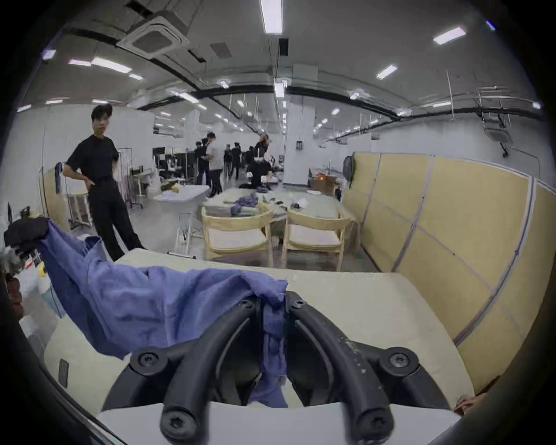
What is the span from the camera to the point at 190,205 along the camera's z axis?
72.44 inches

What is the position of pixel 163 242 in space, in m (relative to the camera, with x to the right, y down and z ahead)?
(-1.690, 0.284, 2.030)

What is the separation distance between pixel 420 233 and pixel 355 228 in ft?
2.769

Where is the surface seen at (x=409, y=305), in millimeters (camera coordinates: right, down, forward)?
(731, 459, 644)

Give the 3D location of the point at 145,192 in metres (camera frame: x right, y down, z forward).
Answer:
(-4.291, -0.987, 4.120)

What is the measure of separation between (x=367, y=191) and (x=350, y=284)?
1.825m

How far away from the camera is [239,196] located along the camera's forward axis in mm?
2382

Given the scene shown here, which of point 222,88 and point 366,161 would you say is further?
point 222,88

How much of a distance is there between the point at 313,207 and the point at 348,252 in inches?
29.87

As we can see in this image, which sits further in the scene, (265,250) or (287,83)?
(287,83)

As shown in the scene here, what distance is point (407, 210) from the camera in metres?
1.293

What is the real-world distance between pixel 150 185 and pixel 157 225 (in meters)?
2.373

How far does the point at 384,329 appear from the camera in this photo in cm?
53.7

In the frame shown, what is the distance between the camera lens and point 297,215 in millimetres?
1225

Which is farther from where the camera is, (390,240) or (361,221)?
(361,221)

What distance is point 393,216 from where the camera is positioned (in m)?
1.528

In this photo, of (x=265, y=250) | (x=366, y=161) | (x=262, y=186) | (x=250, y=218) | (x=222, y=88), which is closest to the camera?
(x=250, y=218)

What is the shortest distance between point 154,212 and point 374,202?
4214 millimetres

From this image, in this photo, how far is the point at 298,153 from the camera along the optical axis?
601.2 centimetres

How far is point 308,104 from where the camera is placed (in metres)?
5.285

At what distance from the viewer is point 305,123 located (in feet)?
18.331

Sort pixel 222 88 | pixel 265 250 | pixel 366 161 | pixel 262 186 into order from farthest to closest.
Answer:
pixel 222 88 > pixel 262 186 > pixel 366 161 > pixel 265 250

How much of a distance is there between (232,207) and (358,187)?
1.999 metres
